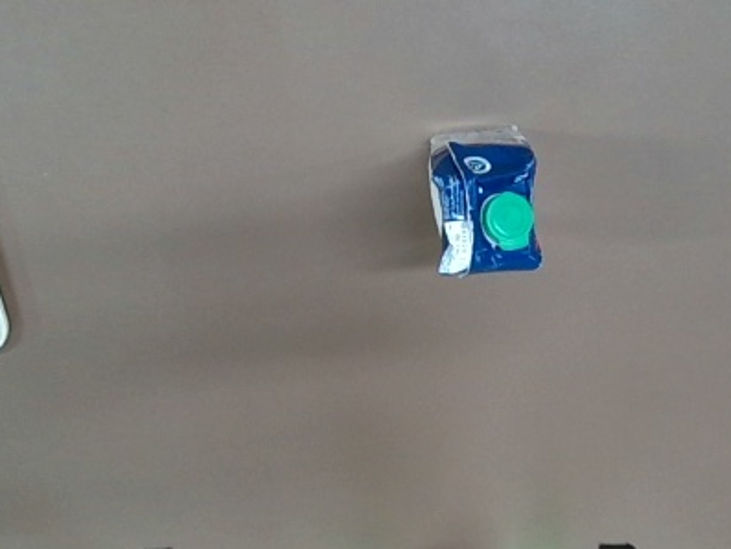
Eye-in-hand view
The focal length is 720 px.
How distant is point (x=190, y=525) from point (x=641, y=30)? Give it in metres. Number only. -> 0.650
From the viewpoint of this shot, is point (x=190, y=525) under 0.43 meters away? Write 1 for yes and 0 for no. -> 0
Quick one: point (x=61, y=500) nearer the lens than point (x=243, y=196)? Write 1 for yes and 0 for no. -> 0
